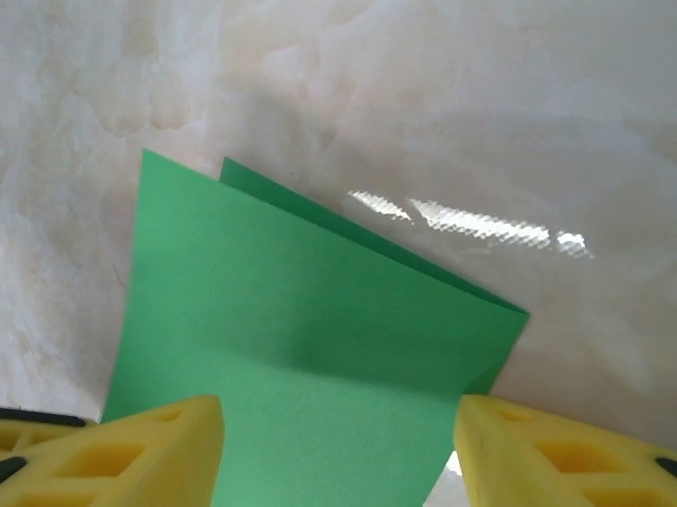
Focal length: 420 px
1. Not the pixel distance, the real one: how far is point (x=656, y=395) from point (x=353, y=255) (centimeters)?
7 cm
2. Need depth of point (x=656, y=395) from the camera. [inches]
3 in
